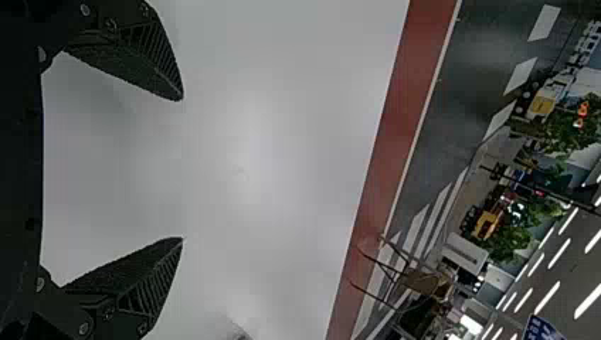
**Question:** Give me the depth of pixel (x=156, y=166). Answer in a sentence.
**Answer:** I'd estimate 23cm.

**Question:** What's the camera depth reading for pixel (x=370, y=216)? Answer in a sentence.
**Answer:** The camera is 310cm from pixel (x=370, y=216).

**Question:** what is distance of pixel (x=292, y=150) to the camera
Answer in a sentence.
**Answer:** The depth is 34cm.

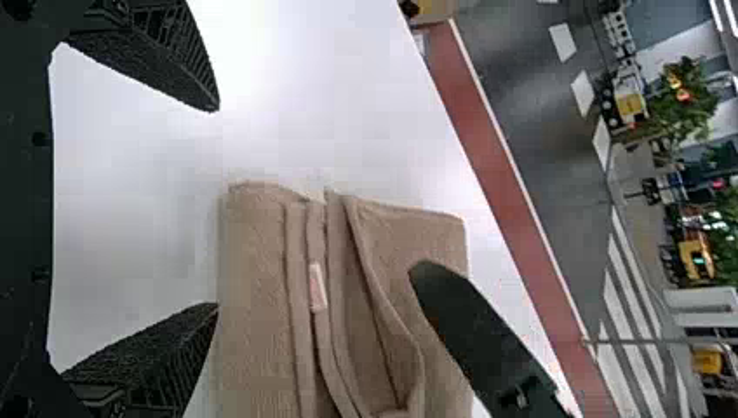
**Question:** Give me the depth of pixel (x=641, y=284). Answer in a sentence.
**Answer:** I'd estimate 578cm.

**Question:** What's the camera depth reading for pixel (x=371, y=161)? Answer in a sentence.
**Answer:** The camera is 37cm from pixel (x=371, y=161).

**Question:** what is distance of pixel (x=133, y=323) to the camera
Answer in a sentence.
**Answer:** The depth is 19cm.

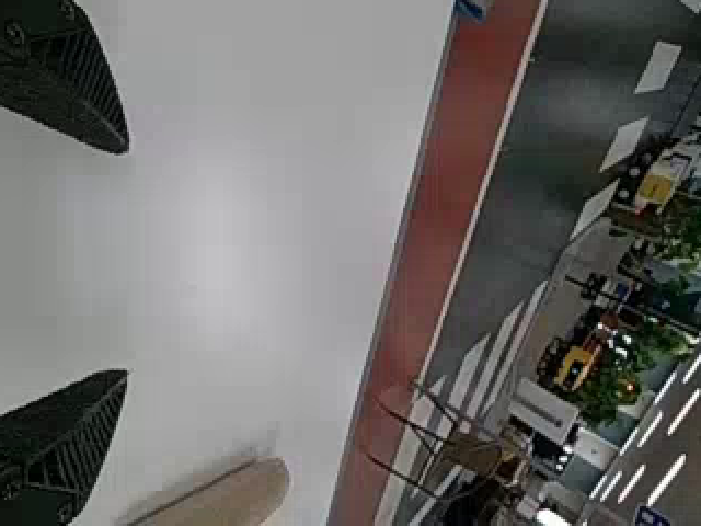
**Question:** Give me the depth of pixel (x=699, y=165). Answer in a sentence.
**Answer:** I'd estimate 957cm.

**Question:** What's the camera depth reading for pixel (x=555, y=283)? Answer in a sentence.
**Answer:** The camera is 662cm from pixel (x=555, y=283).

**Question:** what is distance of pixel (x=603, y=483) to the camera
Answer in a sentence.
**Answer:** The depth is 955cm.

